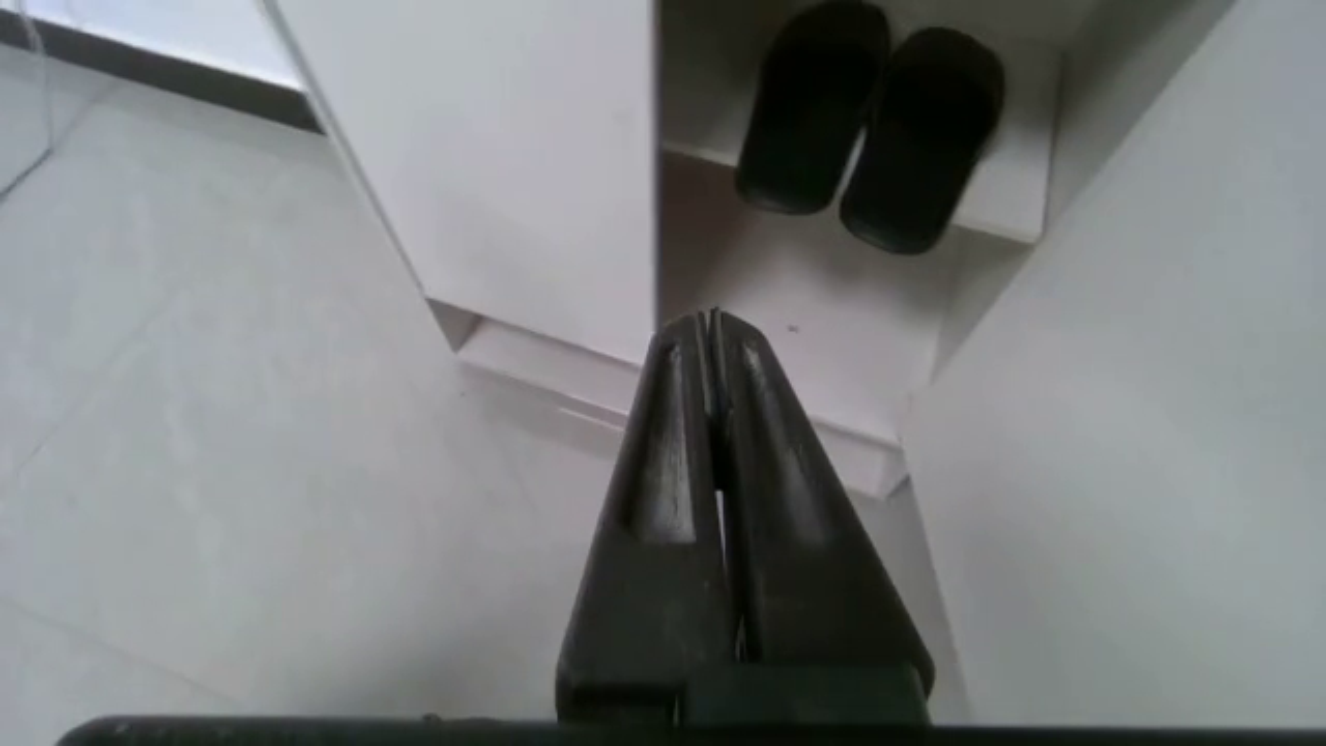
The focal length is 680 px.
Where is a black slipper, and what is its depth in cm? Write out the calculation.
Location: (821, 71)
Edge pixels: (759, 86), (863, 122)
Span in the image = √((863 - 759)² + (122 - 86)²) = 110 px
Actual span ≈ 8.6 cm
Distance from the camera = focal length × actual span / span in the image = 680 × 8.6 / 110 = 53.2 cm
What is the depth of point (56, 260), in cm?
98.8
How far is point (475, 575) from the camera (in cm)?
72.0
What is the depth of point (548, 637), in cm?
69.0
